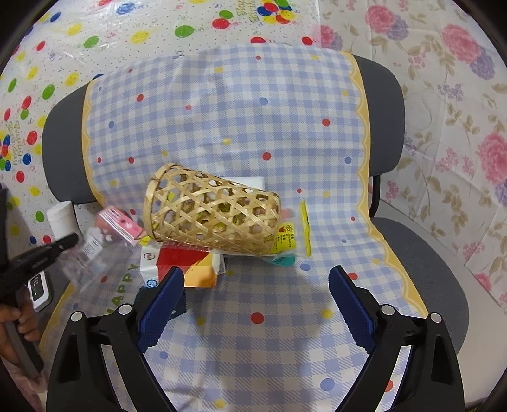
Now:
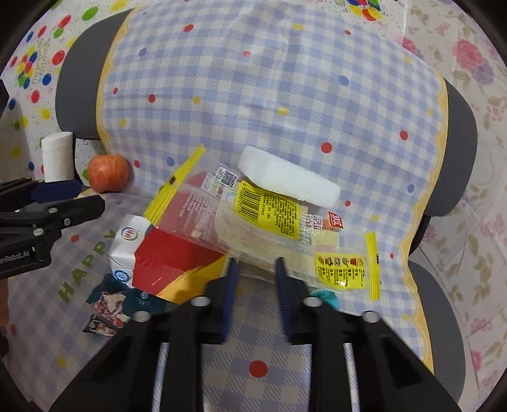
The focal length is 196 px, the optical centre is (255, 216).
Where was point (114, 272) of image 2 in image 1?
[146, 282]
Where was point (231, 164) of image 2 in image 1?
hidden
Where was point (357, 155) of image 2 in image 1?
[292, 153]
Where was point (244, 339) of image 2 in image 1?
[242, 301]
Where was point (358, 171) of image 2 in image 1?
[298, 164]
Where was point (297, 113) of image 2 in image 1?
[237, 139]
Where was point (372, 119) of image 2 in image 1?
[294, 121]
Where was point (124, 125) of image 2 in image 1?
[115, 185]
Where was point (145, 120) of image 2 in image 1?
[130, 177]
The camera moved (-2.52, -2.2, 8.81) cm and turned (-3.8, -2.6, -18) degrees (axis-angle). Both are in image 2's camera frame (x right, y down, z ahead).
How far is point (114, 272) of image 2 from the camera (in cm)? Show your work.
In image 1: (146, 282)
Lens distortion: too large to triangulate
Depth by eye ≈ 12.6 cm
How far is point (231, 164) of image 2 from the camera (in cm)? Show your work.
In image 1: hidden, so can't triangulate
Depth by eye ≈ 26.3 cm
